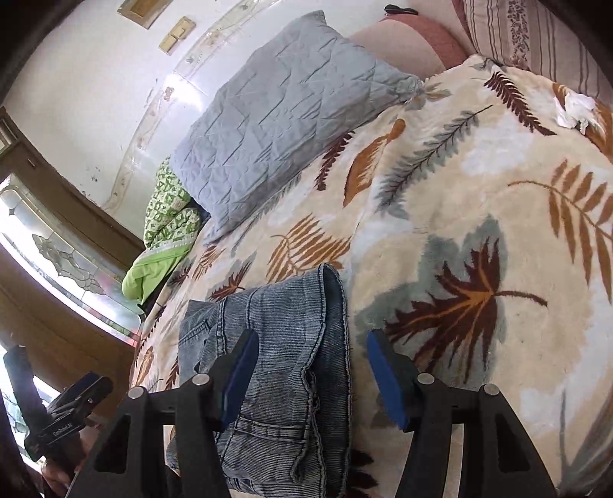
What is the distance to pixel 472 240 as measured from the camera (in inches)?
6.09

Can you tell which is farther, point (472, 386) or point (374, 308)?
point (374, 308)

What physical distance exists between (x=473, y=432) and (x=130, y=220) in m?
1.619

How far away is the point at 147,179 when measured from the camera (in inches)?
37.37

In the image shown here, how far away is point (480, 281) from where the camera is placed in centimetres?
13.5

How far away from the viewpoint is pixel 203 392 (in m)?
0.067

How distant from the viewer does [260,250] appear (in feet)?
1.308

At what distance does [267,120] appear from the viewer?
0.437 metres

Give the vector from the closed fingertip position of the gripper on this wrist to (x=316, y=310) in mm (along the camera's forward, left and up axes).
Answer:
(53, -3, 5)

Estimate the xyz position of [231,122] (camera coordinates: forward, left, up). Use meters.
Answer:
(0.476, 0.197, 0.366)

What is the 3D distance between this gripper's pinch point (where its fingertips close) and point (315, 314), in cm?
5.3

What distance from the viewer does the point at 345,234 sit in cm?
27.1

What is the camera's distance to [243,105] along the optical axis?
1.483ft

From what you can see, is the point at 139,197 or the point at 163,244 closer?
the point at 163,244

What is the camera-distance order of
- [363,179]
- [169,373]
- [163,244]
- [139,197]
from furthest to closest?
[139,197] > [163,244] > [169,373] > [363,179]

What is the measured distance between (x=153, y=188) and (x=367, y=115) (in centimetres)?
113.3

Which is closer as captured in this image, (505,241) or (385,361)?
(385,361)

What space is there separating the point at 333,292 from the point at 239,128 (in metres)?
0.497

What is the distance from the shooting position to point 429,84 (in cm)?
34.2

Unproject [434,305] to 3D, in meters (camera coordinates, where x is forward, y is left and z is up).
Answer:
(0.147, -0.086, -0.025)

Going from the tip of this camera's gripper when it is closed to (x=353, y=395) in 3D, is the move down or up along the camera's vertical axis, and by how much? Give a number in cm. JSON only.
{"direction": "down", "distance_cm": 5.2}

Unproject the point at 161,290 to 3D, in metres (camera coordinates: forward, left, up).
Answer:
(0.669, 0.496, -0.068)

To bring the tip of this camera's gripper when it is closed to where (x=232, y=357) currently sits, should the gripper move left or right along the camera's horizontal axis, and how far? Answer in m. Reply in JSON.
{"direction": "left", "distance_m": 0.034}

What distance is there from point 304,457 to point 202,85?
42.56 inches

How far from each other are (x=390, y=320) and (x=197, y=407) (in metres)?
0.135

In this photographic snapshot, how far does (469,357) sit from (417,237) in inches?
4.01

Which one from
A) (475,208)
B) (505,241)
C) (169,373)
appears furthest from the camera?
(169,373)
